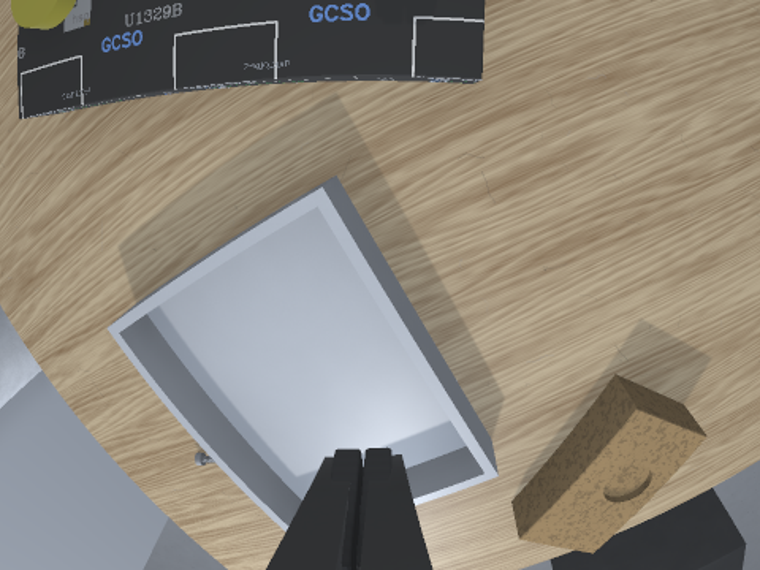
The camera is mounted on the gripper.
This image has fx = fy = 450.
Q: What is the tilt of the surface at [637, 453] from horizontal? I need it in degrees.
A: 0 deg
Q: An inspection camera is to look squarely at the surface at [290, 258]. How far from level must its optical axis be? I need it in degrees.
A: 90 deg
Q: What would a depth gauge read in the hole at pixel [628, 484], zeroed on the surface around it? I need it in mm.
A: 4 mm
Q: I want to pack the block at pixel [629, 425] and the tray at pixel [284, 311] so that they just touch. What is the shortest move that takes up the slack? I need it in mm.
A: 36 mm
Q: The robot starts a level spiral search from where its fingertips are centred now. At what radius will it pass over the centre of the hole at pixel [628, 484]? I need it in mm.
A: 150 mm
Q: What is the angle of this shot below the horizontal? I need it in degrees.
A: 67 deg
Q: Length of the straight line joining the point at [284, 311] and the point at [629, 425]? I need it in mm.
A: 158 mm
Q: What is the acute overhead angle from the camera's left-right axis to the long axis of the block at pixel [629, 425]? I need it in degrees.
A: 66 deg
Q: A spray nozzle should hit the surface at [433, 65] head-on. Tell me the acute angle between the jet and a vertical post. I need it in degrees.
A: 0 deg
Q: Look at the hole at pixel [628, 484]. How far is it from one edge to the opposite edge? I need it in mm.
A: 27 mm
